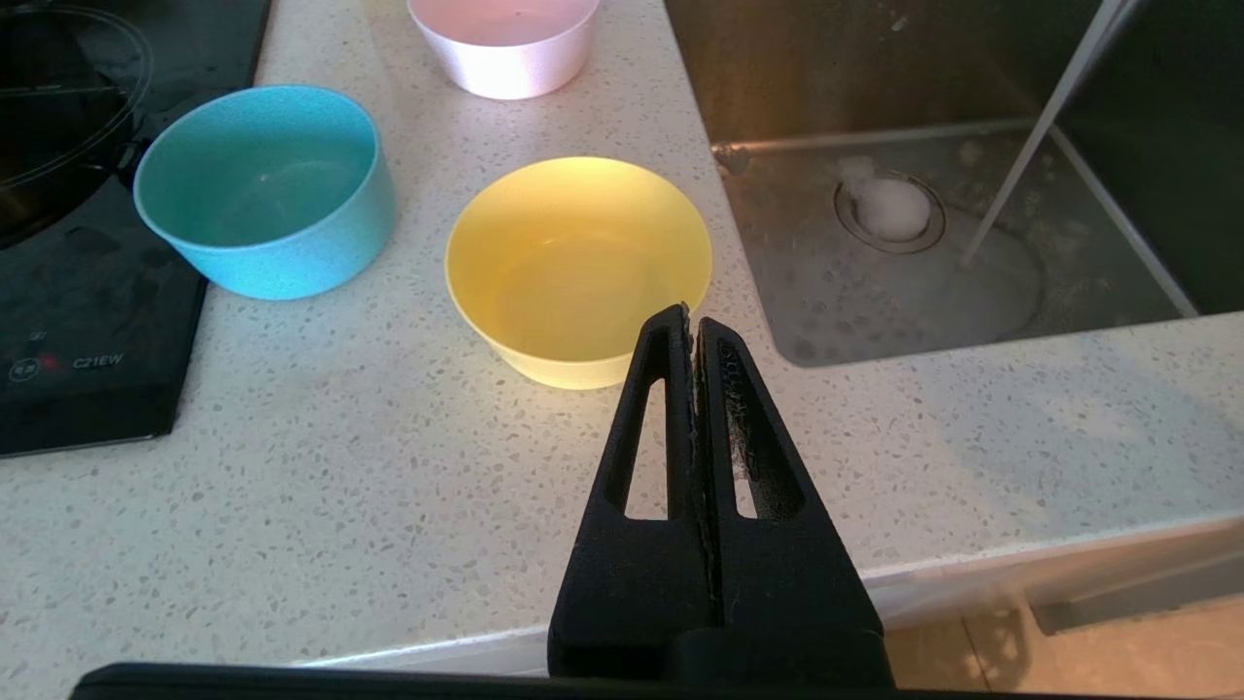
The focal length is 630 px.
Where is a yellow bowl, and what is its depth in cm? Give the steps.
Pixel: (580, 251)
Opposite edges: (493, 345), (659, 177)
Apparent size = √((659 - 493)² + (345 - 177)²) = 236 px
Real size ≈ 11.9 cm
Depth = focal length × real size / apparent size = 630 × 11.9 / 236 = 31.8 cm
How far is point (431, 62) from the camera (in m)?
0.42
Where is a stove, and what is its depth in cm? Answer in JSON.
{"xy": [114, 64], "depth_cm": 41.8}
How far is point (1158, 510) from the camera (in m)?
0.28
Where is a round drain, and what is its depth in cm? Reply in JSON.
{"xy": [844, 205], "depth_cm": 63.3}
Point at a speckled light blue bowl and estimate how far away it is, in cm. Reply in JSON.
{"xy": [260, 181], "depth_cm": 36.1}
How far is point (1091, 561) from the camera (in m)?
0.30
